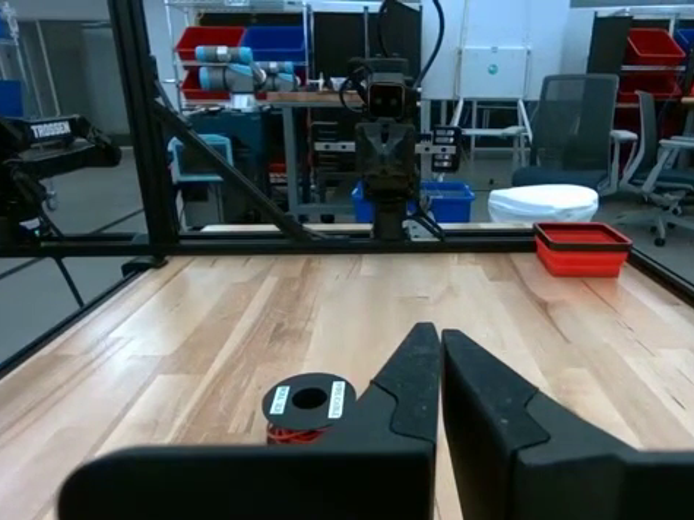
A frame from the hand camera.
how far the spool from gripper fingers
A) 0.51 meters
B) 0.26 meters
B
